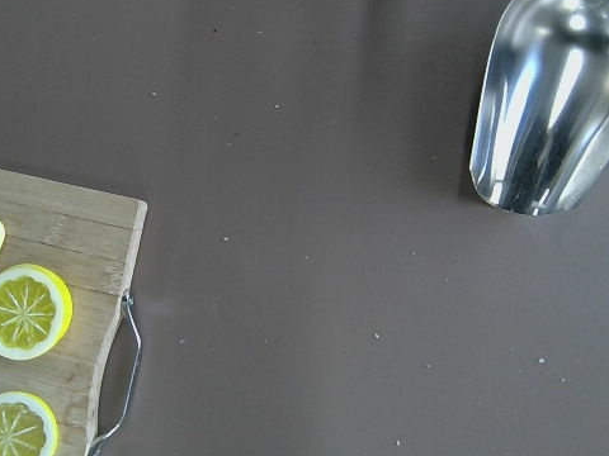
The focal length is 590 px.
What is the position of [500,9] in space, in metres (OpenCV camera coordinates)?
(0.129, -0.144, 0.397)

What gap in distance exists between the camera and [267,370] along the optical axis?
1.277ft

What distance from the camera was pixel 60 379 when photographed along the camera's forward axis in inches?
14.88

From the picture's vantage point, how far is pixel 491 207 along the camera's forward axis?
1.280ft

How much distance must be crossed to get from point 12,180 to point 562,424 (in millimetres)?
396

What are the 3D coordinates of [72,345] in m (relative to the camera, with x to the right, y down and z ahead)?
(-0.153, 0.078, 0.379)

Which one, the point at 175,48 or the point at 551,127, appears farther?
the point at 175,48

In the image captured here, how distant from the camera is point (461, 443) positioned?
383 mm

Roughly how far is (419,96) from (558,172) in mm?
99

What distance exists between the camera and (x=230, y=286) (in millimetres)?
393

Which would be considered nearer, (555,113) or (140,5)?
(555,113)

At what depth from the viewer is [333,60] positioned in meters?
0.399

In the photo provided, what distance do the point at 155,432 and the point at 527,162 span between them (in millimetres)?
296

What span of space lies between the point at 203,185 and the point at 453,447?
23.7 centimetres

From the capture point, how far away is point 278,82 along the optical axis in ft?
1.310

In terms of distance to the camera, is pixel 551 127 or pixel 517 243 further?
pixel 517 243

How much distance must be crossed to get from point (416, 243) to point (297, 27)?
6.59 inches

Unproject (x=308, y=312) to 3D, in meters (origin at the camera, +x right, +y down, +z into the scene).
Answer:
(0.003, 0.056, 0.390)

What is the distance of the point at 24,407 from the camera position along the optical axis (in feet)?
1.228

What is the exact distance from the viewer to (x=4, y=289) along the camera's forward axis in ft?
1.205

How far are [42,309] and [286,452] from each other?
184mm
